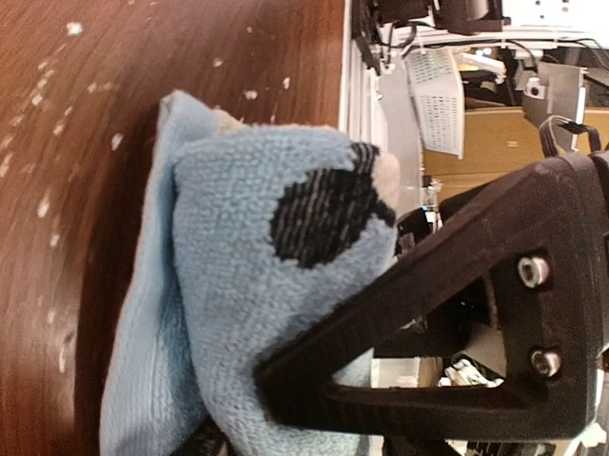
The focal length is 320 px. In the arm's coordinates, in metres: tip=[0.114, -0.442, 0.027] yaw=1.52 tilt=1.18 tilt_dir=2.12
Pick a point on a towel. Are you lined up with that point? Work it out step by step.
Towel: pixel (267, 222)
Where the gripper would land, going straight down: (247, 387)
Gap right in the image ≈ -0.037 m, ignoring height (the point only appears right of the landing spot because of the viewpoint)
Gap up in the image ≈ 0.051 m
Image right, in the arm's axes = (cos(yaw), sin(yaw)) = (cos(1.52), sin(1.52)) = (0.051, 0.999)
Image up, in the arm's axes = (-sin(yaw), cos(yaw)) = (-0.999, 0.051)
Move = gap right × image right + gap up × image up = -0.037 × (0.051, 0.999) + 0.051 × (-0.999, 0.051) = (-0.053, -0.034) m
New position = tip + move = (0.114, -0.442) + (-0.053, -0.034) = (0.061, -0.476) m
Distance to move = √((-0.053)² + (-0.034)²) = 0.063 m
Lined up (within 0.02 m)? 0.063 ≥ 0.02, so no
